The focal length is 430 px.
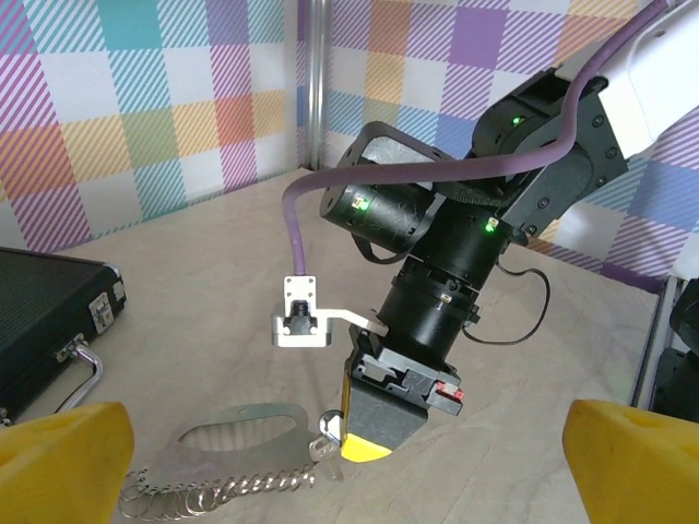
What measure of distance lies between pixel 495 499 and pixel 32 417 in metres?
0.408

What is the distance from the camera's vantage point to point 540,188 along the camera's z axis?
0.776ft

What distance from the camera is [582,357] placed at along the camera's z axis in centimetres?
49.7

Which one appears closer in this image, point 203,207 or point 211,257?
point 211,257

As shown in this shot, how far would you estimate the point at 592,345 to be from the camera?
51.5 cm

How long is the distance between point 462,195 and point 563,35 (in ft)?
1.819

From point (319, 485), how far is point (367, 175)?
0.269 meters

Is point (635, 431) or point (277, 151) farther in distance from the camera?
point (277, 151)

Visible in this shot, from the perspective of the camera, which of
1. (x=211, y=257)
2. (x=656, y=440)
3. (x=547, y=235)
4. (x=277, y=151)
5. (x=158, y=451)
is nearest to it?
(x=656, y=440)

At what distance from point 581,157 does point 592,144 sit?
1.4 cm

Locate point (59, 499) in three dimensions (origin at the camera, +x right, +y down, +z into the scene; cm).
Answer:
(-4.8, 4.0, 7.2)

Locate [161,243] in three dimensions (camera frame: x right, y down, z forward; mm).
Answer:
(-279, -30, 655)

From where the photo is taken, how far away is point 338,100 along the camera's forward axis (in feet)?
3.101

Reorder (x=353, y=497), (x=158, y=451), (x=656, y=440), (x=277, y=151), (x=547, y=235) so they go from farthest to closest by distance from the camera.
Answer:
(x=277, y=151) → (x=547, y=235) → (x=158, y=451) → (x=353, y=497) → (x=656, y=440)

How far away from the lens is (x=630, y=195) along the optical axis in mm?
662

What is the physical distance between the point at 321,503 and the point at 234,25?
759 millimetres

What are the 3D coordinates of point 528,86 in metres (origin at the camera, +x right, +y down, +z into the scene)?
(0.119, -0.114, 0.275)

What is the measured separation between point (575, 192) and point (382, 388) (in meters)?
0.171

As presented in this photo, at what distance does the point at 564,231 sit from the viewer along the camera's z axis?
0.746 metres

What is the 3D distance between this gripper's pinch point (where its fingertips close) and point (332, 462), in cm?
30.5

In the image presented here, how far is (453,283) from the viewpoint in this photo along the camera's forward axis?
0.929 feet

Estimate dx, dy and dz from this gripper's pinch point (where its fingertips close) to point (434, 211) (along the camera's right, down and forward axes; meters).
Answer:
(0.056, -0.068, 0.176)

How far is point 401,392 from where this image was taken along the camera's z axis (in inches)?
11.54

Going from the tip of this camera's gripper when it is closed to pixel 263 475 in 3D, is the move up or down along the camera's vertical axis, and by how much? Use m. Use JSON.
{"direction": "down", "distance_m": 0.134}

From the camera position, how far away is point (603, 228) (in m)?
0.705

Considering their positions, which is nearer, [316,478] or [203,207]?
[316,478]

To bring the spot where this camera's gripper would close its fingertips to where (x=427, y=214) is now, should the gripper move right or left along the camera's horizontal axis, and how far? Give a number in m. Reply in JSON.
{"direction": "right", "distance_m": 0.052}
